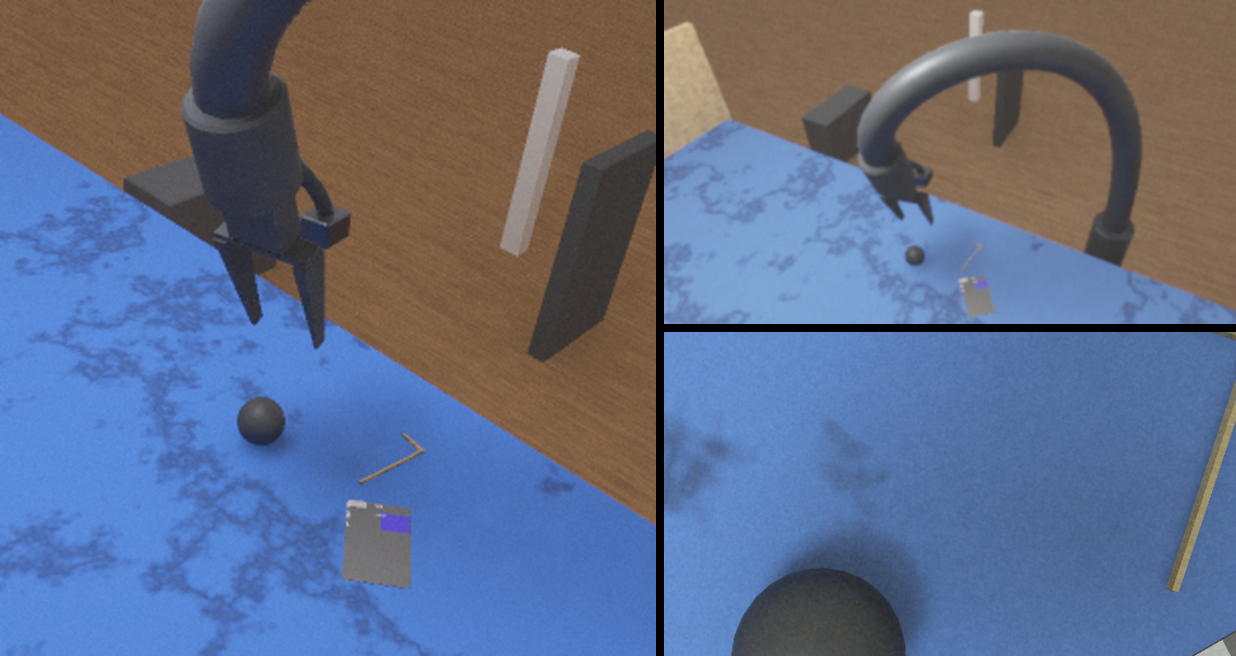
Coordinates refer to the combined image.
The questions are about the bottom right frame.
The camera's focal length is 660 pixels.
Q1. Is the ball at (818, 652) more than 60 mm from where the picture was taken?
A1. Yes

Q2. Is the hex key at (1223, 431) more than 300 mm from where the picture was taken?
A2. No

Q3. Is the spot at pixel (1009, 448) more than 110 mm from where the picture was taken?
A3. Yes

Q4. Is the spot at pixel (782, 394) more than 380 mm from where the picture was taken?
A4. No

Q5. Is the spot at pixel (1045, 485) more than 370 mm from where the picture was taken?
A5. No

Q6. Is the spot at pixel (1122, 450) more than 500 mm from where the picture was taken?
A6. No

